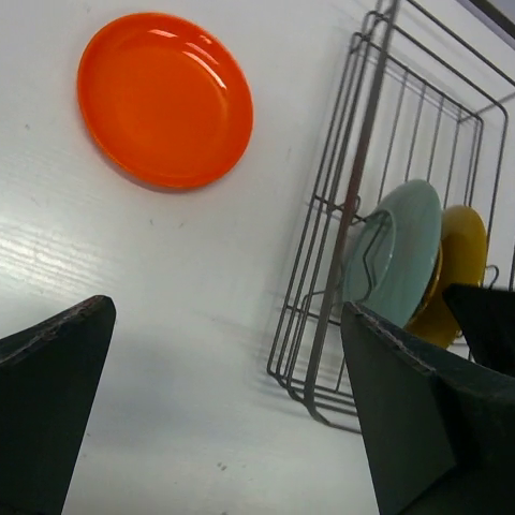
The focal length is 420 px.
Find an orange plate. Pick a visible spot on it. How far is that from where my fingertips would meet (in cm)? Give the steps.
Where the fingertips would meet: at (224, 308), depth ≈ 14.9 cm
Orange plate: at (164, 99), depth ≈ 36.3 cm
Forward = object depth - fingertip depth = 36.3 - 14.9 = 21.4 cm
Right of the fingertips ≈ -6.0 cm
Down from the fingertips ≈ -15.7 cm
Distance = √(forward² + right² + down²) = √(21.4² + (-6.0)² + (-15.7)²) = 27.2 cm
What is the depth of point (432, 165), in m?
0.504
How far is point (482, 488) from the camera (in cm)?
6.6
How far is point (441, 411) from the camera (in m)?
0.075
